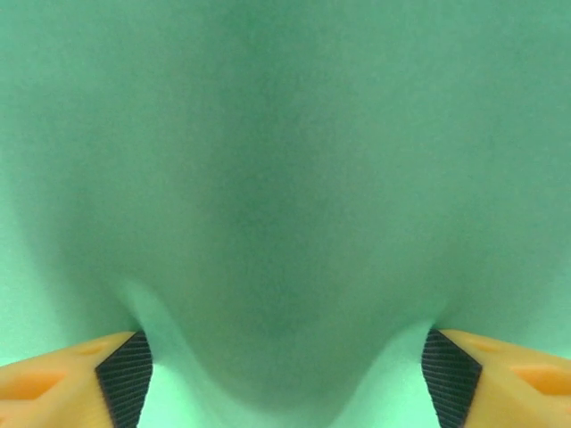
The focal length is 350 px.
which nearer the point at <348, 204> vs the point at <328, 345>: the point at <348, 204>
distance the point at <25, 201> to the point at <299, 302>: 6.4 cm
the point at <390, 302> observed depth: 8.5 cm
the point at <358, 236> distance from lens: 7.6 cm
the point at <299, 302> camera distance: 8.6 cm
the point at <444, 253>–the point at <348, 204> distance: 2.6 cm
